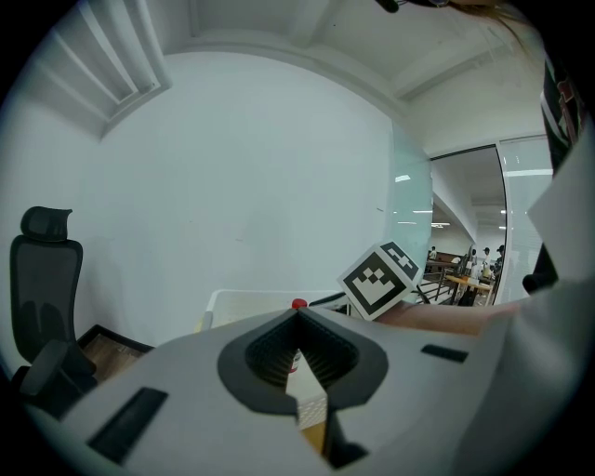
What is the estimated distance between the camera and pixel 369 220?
107.1 centimetres

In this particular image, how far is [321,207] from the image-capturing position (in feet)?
3.002

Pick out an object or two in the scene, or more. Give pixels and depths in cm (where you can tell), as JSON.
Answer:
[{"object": "red cap", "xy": [298, 304]}, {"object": "glass partition", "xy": [413, 223]}, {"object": "basket", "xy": [236, 300], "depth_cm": 30.3}]

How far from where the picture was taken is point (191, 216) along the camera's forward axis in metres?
0.661

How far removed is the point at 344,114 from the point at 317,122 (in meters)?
0.315

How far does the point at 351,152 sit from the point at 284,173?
23.50 inches

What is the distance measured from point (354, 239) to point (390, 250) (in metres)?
0.942

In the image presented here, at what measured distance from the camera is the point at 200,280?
0.703 metres

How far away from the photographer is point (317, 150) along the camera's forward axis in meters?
0.866

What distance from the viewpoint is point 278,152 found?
2.570 ft

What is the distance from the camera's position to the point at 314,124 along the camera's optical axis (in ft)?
2.753

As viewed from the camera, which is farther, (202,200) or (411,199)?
(411,199)

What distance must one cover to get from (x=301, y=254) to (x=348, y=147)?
2.937ft

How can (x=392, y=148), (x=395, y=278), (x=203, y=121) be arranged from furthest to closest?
1. (x=392, y=148)
2. (x=203, y=121)
3. (x=395, y=278)

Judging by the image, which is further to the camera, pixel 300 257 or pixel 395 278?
pixel 300 257

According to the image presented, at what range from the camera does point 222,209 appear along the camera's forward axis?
716mm

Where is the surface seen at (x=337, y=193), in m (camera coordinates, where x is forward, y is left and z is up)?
(0.945, -0.277, 0.318)

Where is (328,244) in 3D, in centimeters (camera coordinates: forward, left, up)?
(96.0, -21.5, -4.4)
